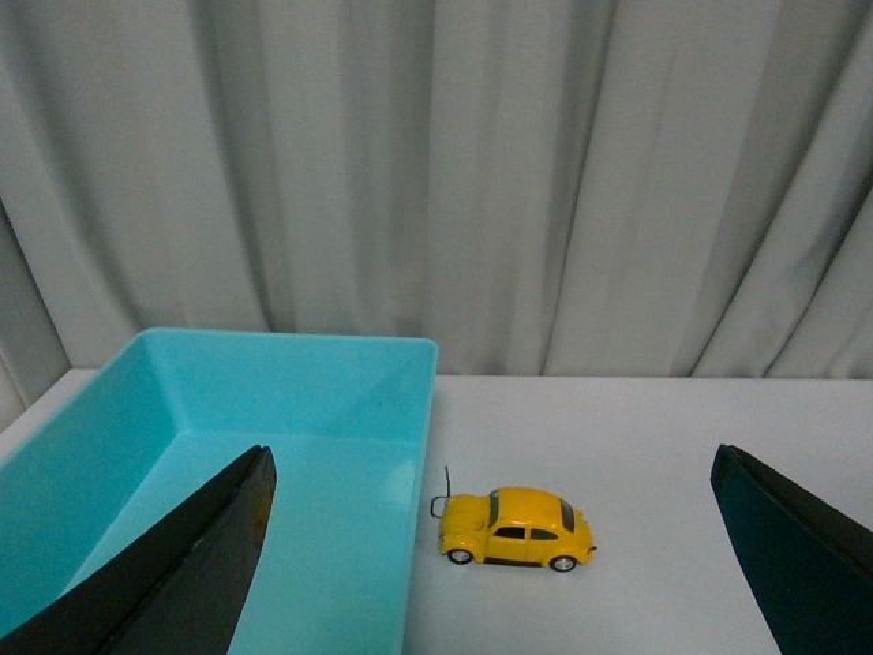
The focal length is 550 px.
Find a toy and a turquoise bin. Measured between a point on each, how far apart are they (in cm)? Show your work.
Toy: at (520, 526), depth ~ 35.6 cm
Turquoise bin: at (337, 405), depth ~ 46.6 cm
Gap across the image ~ 15.4 cm
Depth gap = 46.6 - 35.6 = 11.0 cm
Straight-line distance = sqrt(gap across the image**2 + depth gap**2) = sqrt(15.4**2 + 11.0**2) = 18.9 cm
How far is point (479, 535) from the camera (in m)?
0.363
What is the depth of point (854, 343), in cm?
54.5
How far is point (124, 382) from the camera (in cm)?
41.8
